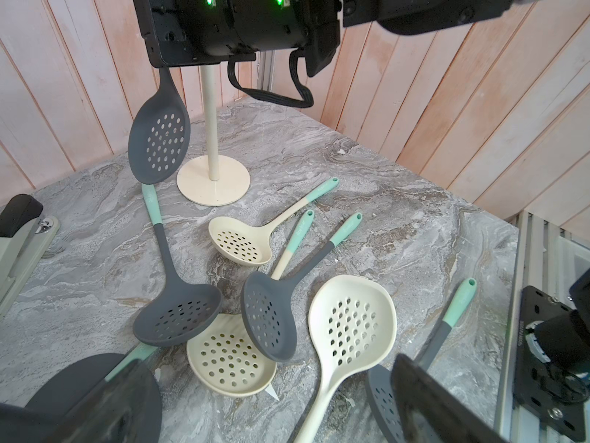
What's the camera's distance to the spot at pixel x=290, y=293, in mm? Leave out the unit. 351
What's the camera's distance to the spot at pixel x=15, y=351, in mm? Leave out the unit. 243
What's the camera's distance to the spot at pixel x=468, y=309, in mm? Leave out the unit. 407
What's the camera's distance to the spot at pixel x=445, y=417, in mm? Leave out the unit. 72
What's the camera's distance to the spot at pixel x=99, y=199, in mm? Leave out the unit. 389
